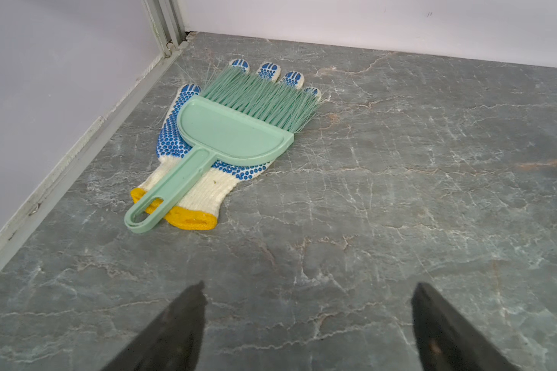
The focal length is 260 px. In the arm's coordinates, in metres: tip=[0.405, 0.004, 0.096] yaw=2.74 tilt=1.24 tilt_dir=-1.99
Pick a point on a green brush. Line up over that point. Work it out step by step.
Green brush: at (234, 134)
Where the gripper would land: (297, 345)
Error right in the picture ≈ -0.061 m
Error up in the picture ≈ 0.154 m
Picture right, in the arm's axes = (cos(yaw), sin(yaw)) = (cos(2.74), sin(2.74)) = (-0.920, 0.391)
Picture up, in the arm's axes = (-sin(yaw), cos(yaw)) = (-0.391, -0.920)
Move = error right × picture right + error up × picture up = -0.061 × (-0.920, 0.391) + 0.154 × (-0.391, -0.920) = (-0.004, -0.166) m
Target = tip + move = (0.405, 0.004) + (-0.004, -0.166) = (0.401, -0.162) m
Distance to move = √((-0.004)² + (-0.166)²) = 0.166 m
Lined up before moving (within 0.02 m)? 0.166 ≥ 0.02, so no
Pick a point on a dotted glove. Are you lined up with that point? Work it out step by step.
Dotted glove: at (210, 190)
Where the gripper would land: (297, 345)
Error right in the picture ≈ -0.074 m
Error up in the picture ≈ 0.099 m
Picture right, in the arm's axes = (cos(yaw), sin(yaw)) = (cos(2.74), sin(2.74)) = (-0.920, 0.391)
Picture up, in the arm's axes = (-sin(yaw), cos(yaw)) = (-0.391, -0.920)
Move = error right × picture right + error up × picture up = -0.074 × (-0.920, 0.391) + 0.099 × (-0.391, -0.920) = (0.029, -0.120) m
Target = tip + move = (0.405, 0.004) + (0.029, -0.120) = (0.434, -0.116) m
Distance to move = √(0.029² + (-0.120)²) = 0.123 m
Lined up (within 0.02 m)? 0.123 ≥ 0.02, so no
